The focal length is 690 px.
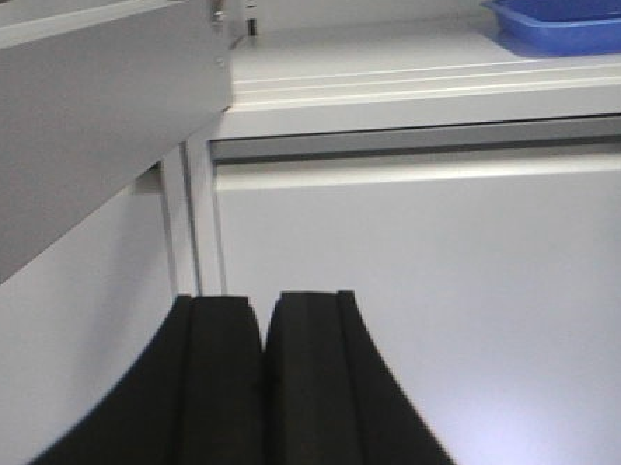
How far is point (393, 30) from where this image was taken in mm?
905

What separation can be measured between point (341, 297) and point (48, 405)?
63.9 centimetres

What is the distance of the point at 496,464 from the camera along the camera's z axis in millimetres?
703

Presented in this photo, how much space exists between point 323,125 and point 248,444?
518mm

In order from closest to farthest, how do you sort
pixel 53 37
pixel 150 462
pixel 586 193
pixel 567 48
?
1. pixel 150 462
2. pixel 53 37
3. pixel 586 193
4. pixel 567 48

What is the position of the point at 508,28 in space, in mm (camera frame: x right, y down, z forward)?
(218, -225, 765)

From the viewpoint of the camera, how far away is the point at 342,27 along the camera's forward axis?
0.976 m

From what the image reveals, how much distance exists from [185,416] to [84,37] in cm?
28.3

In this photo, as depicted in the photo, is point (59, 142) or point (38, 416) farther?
point (38, 416)

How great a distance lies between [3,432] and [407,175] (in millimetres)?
467

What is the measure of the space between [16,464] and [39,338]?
0.465 feet

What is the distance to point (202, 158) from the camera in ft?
1.971

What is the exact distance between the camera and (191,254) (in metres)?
0.625

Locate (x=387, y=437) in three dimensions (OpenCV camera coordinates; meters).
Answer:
(0.009, 0.023, 0.082)

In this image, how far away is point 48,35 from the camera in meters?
0.292

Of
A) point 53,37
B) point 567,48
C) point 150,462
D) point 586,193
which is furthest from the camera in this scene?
point 567,48

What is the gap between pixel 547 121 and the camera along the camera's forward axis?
0.586 m

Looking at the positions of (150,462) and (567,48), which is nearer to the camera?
(150,462)

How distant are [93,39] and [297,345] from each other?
0.281m

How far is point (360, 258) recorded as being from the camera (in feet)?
2.045

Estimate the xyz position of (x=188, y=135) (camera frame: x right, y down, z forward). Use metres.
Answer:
(-0.086, -0.069, 0.483)

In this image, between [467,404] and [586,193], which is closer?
[586,193]

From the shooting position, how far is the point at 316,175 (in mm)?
603
